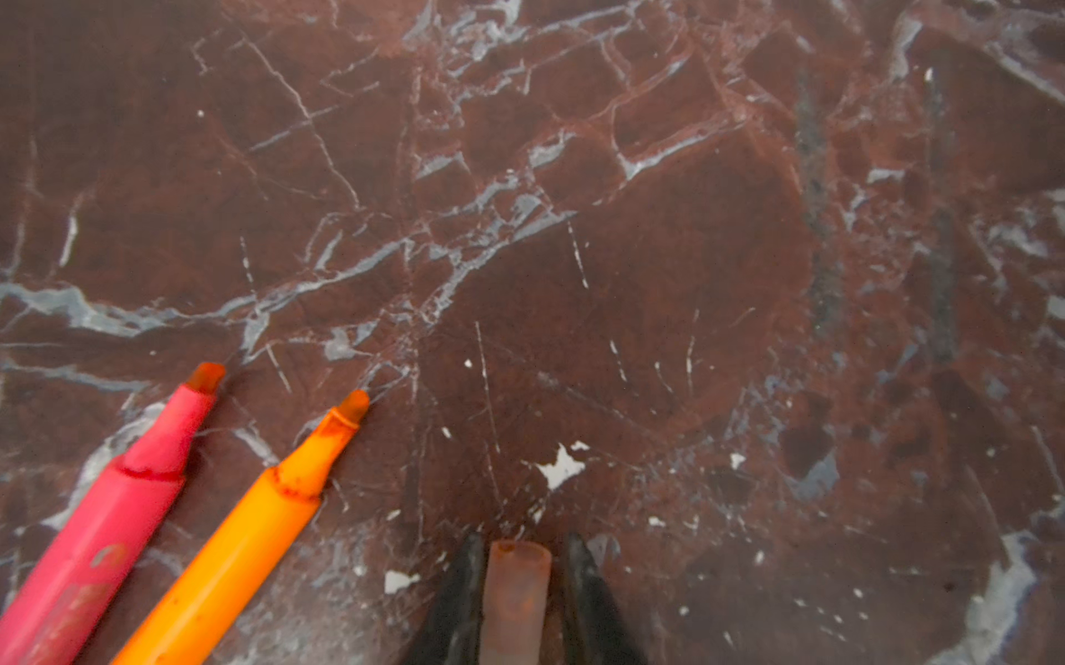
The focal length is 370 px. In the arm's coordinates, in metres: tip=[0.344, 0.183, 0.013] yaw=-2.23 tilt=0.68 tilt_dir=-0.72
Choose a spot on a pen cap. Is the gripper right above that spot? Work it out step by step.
Pen cap: at (515, 604)
Where the gripper would land: (513, 544)
Offset right in the image ≈ 0.001 m
Offset up in the image ≈ -0.012 m
Image right, in the arm's axes = (cos(yaw), sin(yaw)) = (cos(-2.23), sin(-2.23)) = (-0.612, -0.790)
Image up, in the arm's axes = (-sin(yaw), cos(yaw)) = (0.790, -0.612)
Move = offset right · image right + offset up · image up = 0.001 · (-0.612, -0.790) + (-0.012) · (0.790, -0.612) = (-0.010, 0.007) m
Target = tip + move = (0.344, 0.183) + (-0.010, 0.007) = (0.334, 0.190) m
Length of the move = √((-0.010)² + 0.007²) = 0.012 m
Lined up (within 0.02 m)? 0.012 < 0.02, so yes
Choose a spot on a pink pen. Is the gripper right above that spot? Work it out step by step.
Pink pen: at (115, 518)
Where the gripper would land: (513, 544)
Offset right in the image ≈ -0.088 m
Offset up in the image ≈ 0.010 m
Image right, in the arm's axes = (cos(yaw), sin(yaw)) = (cos(-2.23), sin(-2.23)) = (-0.612, -0.790)
Image up, in the arm's axes = (-sin(yaw), cos(yaw)) = (0.790, -0.612)
Move = offset right · image right + offset up · image up = -0.088 · (-0.612, -0.790) + 0.010 · (0.790, -0.612) = (0.062, 0.063) m
Target = tip + move = (0.344, 0.183) + (0.062, 0.063) = (0.406, 0.246) m
Length of the move = √(0.062² + 0.063²) = 0.088 m
Lined up (within 0.02 m)? 0.088 ≥ 0.02, so no
